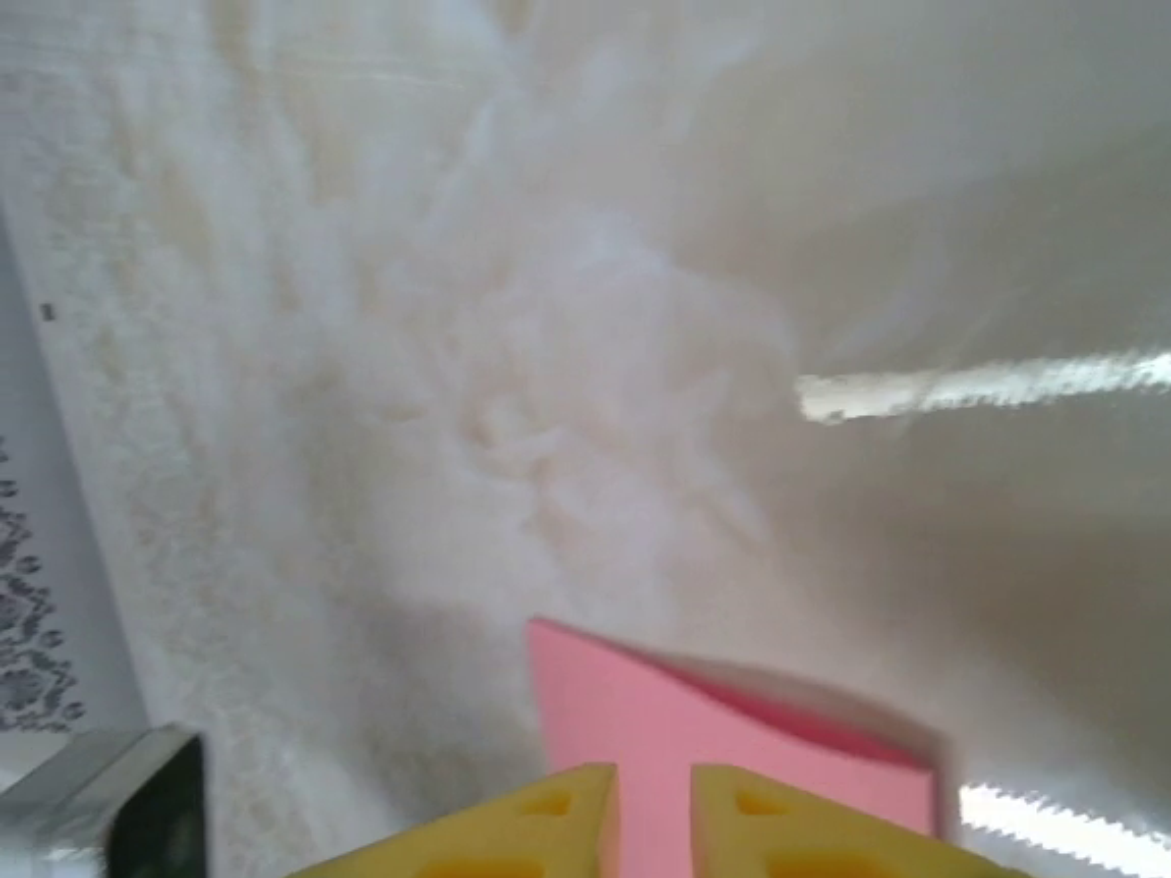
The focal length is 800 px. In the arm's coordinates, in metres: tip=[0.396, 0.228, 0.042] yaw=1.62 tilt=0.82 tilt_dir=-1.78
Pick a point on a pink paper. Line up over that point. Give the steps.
Pink paper: pixel (618, 707)
Going straight down, the gripper lands at: (831, 694)
Offset right in the image ≈ -0.047 m
Offset up in the image ≈ -0.022 m
Image right, in the arm's axes = (cos(yaw), sin(yaw)) = (cos(1.62), sin(1.62)) = (-0.049, 0.999)
Image up, in the arm's axes = (-sin(yaw), cos(yaw)) = (-0.999, -0.049)
Move = offset right × image right + offset up × image up = -0.047 × (-0.049, 0.999) + (-0.022) × (-0.999, -0.049) = (0.024, -0.046) m
Target = tip + move = (0.396, 0.228) + (0.024, -0.046) = (0.420, 0.182) m
Distance to move = √(0.024² + (-0.046)²) = 0.052 m
Lined up to begin with (within 0.02 m)? 0.052 ≥ 0.02, so no
